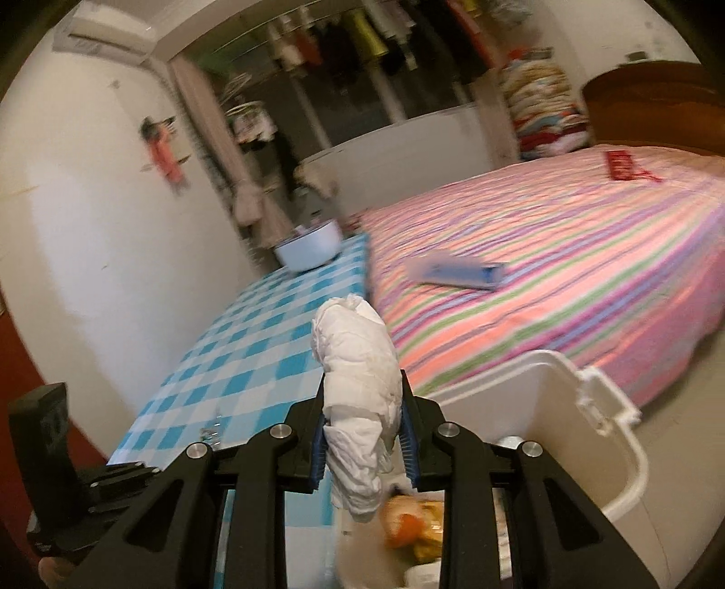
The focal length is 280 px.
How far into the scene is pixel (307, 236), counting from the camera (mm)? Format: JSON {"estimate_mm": 818}
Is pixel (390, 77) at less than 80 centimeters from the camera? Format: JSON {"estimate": false}
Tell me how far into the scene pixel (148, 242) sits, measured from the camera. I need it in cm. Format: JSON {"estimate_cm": 88.0}
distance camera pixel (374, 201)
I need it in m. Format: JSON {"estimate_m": 2.661}
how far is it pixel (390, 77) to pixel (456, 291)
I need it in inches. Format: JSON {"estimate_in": 114.3}
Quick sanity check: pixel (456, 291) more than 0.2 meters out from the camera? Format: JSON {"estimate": true}
